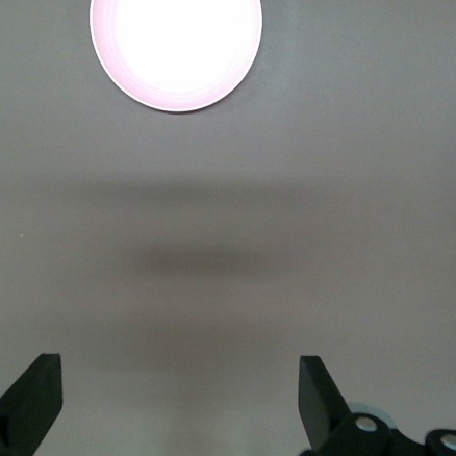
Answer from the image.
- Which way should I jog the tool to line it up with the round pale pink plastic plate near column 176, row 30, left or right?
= left
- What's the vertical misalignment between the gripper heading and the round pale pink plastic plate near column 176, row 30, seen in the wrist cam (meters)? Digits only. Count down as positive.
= -0.248
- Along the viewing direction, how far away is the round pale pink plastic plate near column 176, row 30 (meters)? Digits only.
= 0.480
